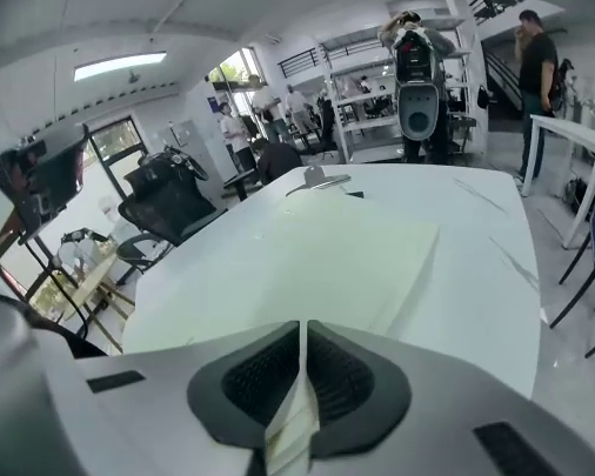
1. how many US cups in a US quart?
4 cups
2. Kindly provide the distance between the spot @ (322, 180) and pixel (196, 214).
~0.91 meters.
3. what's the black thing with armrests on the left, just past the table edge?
An office chair
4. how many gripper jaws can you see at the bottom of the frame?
There are two gripper jaws.
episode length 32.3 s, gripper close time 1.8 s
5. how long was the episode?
The episode was 32.3 s long.
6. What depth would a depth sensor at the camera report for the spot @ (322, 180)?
~0.46 meters.
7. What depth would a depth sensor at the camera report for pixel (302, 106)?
~4.24 meters.
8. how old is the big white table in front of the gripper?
I can't tell the table's age from a photo.
